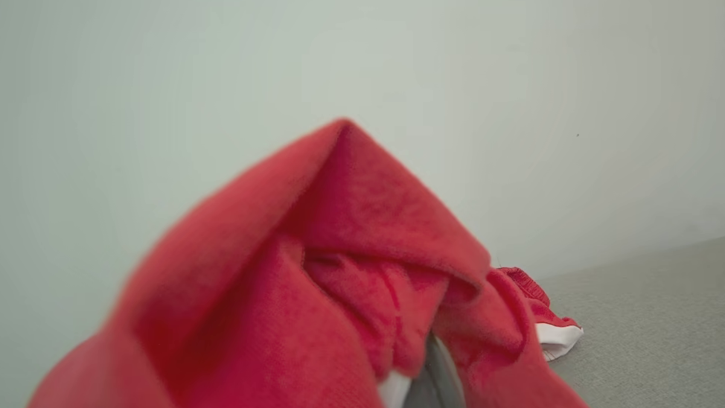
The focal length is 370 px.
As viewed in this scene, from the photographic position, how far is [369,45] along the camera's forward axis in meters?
0.701

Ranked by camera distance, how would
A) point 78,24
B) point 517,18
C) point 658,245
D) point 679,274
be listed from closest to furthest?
point 679,274, point 78,24, point 517,18, point 658,245

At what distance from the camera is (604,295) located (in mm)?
422

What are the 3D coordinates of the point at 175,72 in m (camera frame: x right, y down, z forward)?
(-0.320, -0.223, 0.669)

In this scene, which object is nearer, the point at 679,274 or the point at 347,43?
the point at 679,274

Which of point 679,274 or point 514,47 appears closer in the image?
point 679,274

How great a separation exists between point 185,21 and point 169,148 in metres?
0.213

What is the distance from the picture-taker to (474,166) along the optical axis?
755 mm

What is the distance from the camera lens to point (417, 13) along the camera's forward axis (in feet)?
2.302

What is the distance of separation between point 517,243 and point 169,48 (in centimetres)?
76.7

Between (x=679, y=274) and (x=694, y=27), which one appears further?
(x=694, y=27)

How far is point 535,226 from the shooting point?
791mm

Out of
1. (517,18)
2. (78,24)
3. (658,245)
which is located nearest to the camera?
(78,24)

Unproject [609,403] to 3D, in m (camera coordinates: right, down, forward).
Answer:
(0.207, 0.165, 0.269)

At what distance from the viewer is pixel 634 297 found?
0.404 metres

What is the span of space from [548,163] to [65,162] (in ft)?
3.040

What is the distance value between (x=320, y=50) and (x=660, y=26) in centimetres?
71.0

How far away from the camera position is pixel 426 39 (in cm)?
71.0

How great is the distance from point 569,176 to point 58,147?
38.95 inches

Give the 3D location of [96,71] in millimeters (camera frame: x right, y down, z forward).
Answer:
(-446, -222, 653)

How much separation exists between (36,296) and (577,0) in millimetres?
1191

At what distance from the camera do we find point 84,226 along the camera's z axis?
2.240ft

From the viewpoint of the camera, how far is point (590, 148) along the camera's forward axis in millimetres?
781
